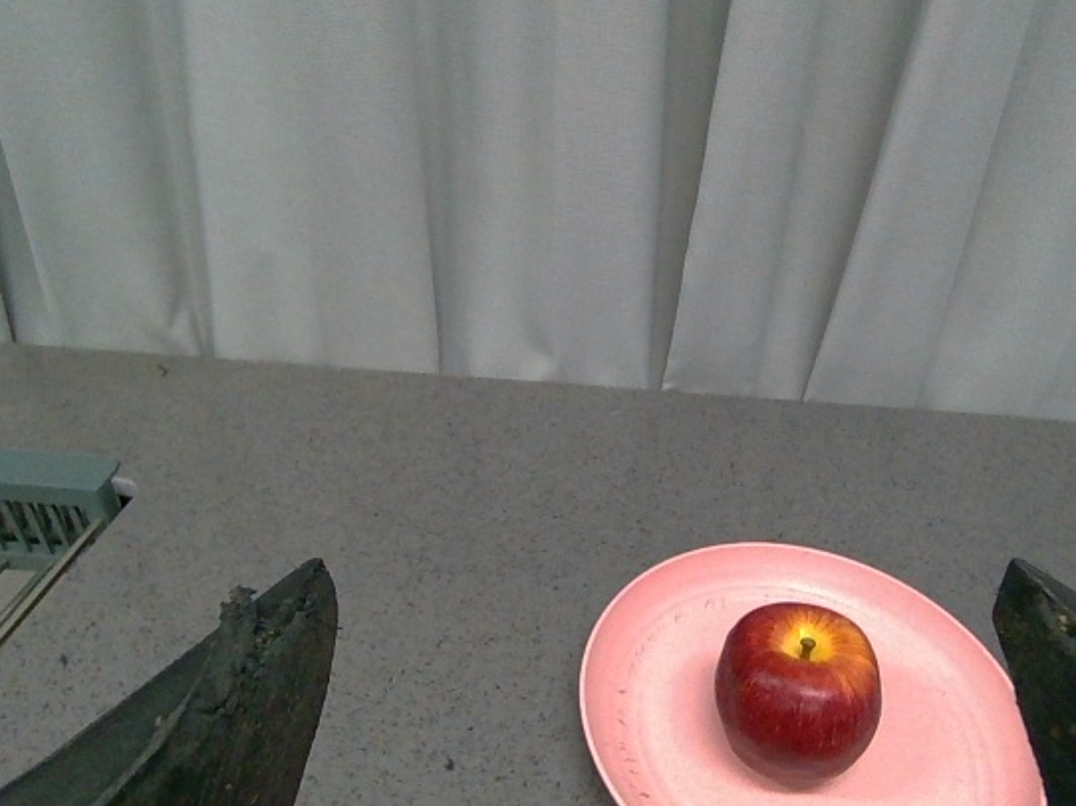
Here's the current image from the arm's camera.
estimated width of the apple at pixel (799, 691) (centimetres):
7.4
